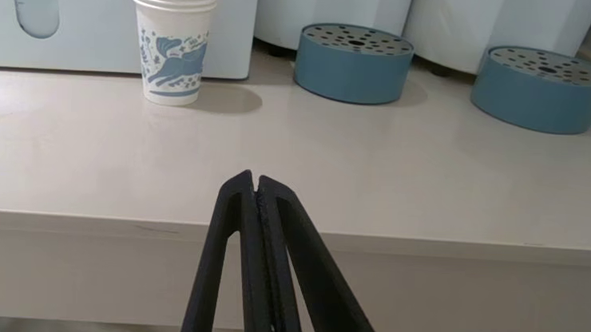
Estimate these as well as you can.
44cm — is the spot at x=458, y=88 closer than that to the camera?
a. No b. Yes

a

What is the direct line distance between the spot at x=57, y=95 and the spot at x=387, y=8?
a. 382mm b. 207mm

a

